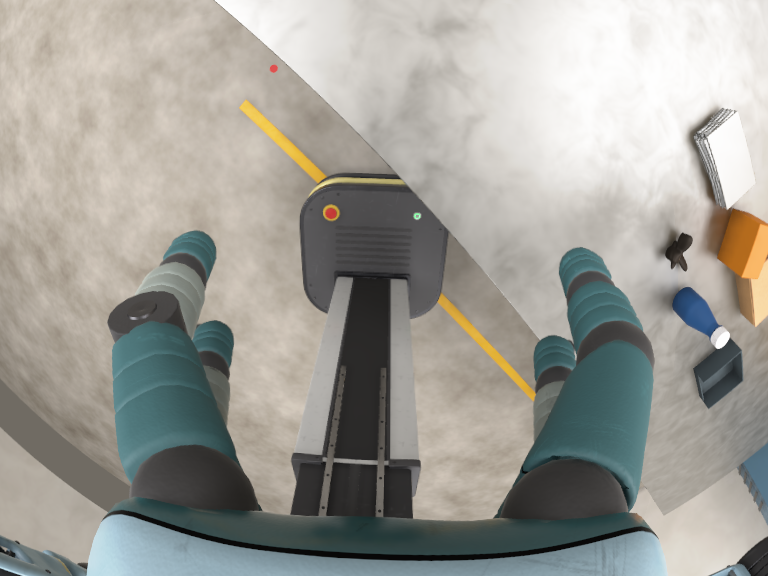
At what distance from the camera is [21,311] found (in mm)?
1600

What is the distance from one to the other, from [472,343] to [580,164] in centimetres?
120.6

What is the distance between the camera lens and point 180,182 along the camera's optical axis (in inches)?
48.69

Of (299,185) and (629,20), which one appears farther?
(299,185)

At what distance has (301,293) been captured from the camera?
1466 mm

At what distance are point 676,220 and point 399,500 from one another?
2.045 ft

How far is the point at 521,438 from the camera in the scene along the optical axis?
1910 millimetres

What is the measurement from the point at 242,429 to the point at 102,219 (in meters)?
1.35

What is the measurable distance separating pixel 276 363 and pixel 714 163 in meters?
1.70

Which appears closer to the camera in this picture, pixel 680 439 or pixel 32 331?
pixel 680 439

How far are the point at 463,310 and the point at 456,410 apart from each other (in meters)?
0.60

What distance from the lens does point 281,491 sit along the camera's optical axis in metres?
2.28

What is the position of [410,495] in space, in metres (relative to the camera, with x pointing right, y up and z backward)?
(0.041, -0.320, -0.516)

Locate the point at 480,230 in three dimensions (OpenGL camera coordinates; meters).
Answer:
(0.132, 0.078, -0.495)

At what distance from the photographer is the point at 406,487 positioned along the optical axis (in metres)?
0.53

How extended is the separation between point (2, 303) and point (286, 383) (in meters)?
2.14

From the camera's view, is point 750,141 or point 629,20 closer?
point 629,20

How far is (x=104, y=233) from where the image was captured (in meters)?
1.34

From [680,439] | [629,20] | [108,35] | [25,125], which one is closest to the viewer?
[629,20]

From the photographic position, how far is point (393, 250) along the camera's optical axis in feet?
3.58

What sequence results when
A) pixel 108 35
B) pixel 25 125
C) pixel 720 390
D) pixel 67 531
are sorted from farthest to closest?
1. pixel 67 531
2. pixel 25 125
3. pixel 108 35
4. pixel 720 390

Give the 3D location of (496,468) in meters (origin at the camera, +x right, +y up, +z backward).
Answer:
(0.698, -1.120, -2.065)

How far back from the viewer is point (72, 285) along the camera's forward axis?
148.5cm
